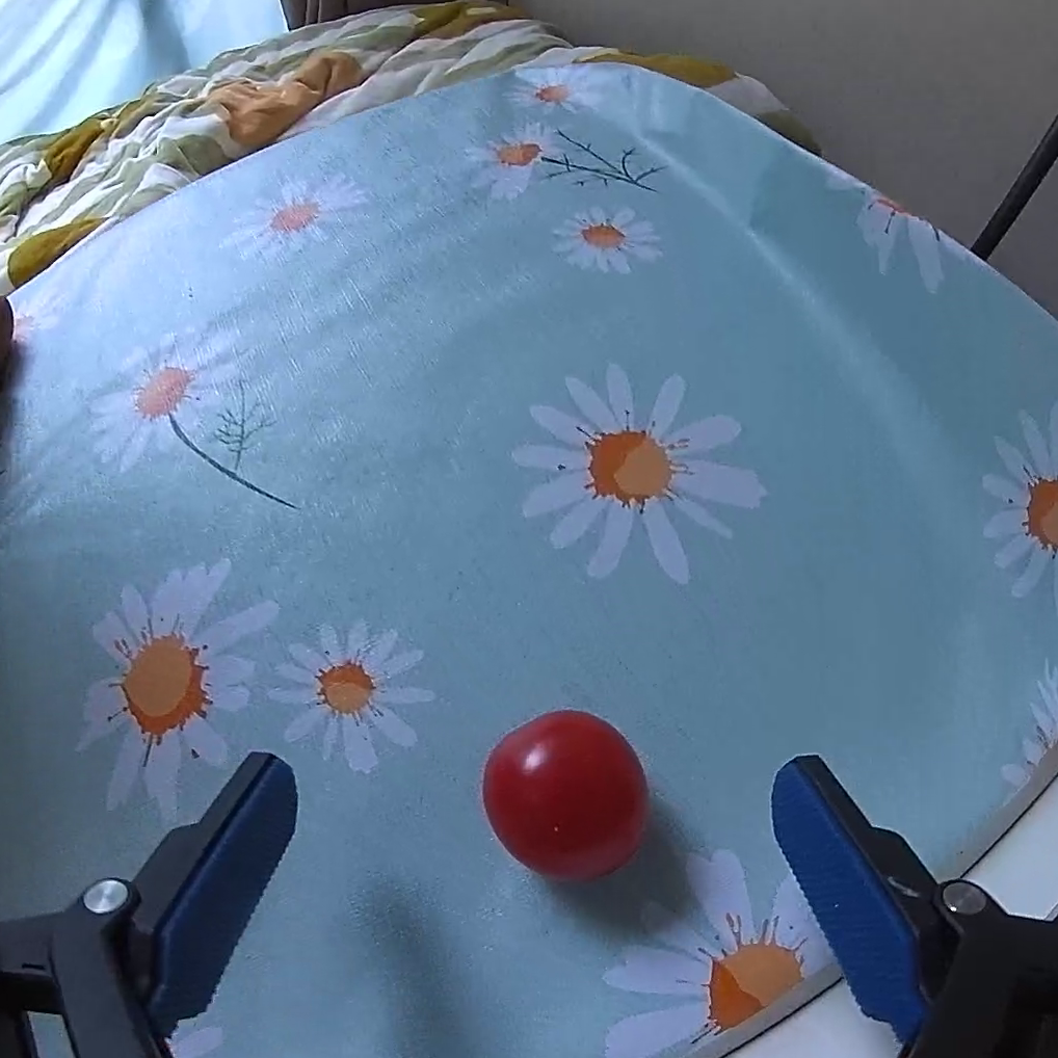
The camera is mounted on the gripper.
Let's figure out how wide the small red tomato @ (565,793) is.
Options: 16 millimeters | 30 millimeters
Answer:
30 millimeters
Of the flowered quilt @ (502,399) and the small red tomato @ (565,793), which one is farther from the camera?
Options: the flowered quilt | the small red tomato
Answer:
the flowered quilt
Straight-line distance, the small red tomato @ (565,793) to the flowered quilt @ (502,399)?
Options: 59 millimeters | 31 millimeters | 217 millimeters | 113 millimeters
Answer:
113 millimeters
